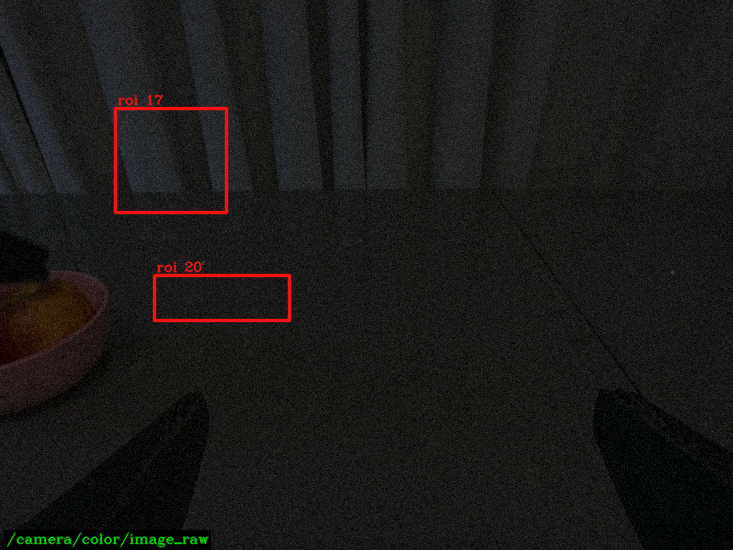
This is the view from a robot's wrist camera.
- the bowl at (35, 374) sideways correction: Left 8 inches.
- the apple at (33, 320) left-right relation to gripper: Left.
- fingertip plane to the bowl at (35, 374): 6 inches.
